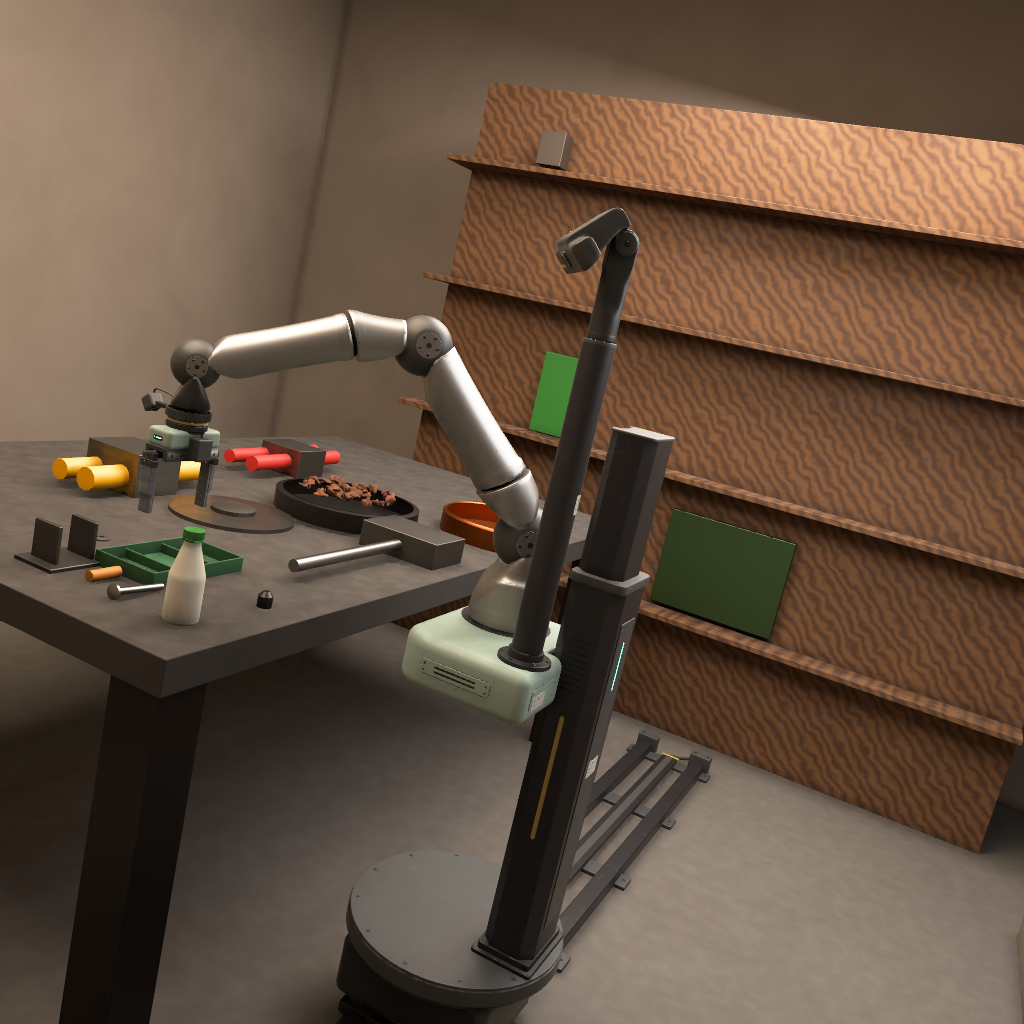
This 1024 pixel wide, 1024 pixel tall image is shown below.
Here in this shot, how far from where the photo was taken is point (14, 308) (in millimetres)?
3528

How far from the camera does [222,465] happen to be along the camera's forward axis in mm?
2686

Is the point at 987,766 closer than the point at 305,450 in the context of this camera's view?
No

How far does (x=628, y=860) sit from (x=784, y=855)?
0.588 m

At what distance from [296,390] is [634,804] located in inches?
115.01

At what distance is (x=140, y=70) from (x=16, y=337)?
3.741ft

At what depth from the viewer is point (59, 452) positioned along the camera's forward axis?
2.410m

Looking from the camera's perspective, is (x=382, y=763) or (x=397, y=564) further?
(x=382, y=763)

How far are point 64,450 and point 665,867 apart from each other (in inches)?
76.19

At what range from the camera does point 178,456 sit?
4.888 ft

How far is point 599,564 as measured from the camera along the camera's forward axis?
1594 millimetres

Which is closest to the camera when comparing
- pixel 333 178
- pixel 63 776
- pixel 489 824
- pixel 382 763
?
pixel 63 776

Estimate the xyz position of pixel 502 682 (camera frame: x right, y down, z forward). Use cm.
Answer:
(-1.5, 26.7, 150.8)

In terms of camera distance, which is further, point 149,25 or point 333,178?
point 333,178

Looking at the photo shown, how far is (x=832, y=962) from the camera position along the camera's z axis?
237.6cm

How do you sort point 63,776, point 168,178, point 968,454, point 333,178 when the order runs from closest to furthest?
point 63,776, point 968,454, point 168,178, point 333,178

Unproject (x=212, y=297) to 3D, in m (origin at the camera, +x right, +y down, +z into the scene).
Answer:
(-1.363, -0.976, 4.377)

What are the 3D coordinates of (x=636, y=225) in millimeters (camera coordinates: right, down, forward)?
(451, -1039, 3489)

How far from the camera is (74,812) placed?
7.492 ft

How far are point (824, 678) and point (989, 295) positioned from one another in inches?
53.45

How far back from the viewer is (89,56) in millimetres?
3508

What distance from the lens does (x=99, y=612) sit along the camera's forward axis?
4.829 feet

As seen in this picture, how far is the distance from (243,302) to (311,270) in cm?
43.6
